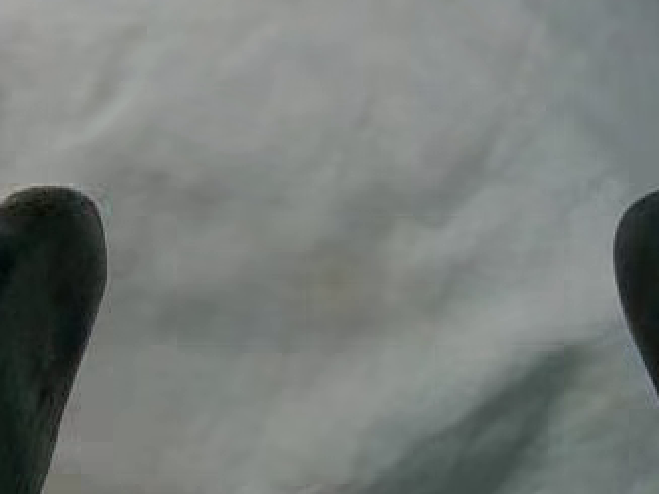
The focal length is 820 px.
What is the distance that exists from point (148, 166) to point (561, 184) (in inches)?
4.16

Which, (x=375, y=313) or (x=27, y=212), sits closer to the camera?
(x=27, y=212)

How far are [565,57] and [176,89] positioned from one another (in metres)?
0.107

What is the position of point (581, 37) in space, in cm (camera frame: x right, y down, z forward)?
(7.2, -6.0, 23.2)

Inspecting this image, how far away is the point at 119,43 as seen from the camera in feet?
0.728

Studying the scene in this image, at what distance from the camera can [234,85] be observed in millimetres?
216

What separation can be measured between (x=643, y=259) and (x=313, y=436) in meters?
0.125

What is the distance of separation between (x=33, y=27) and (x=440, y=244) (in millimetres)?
128

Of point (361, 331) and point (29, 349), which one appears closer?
point (29, 349)

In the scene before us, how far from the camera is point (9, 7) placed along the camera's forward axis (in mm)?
228

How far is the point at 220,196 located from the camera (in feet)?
0.694

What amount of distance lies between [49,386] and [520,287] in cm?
13.4

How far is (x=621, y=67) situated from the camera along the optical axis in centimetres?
22.7

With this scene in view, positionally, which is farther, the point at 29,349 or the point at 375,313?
the point at 375,313

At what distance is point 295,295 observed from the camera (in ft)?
0.686

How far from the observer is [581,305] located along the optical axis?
19.4 centimetres

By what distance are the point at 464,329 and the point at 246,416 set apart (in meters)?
0.059

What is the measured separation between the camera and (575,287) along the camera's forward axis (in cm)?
19.5

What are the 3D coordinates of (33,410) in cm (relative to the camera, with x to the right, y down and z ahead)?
(-2.9, 1.6, 8.1)

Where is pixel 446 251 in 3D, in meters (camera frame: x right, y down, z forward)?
(0.029, 0.001, 0.203)

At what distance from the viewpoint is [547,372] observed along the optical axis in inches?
7.62
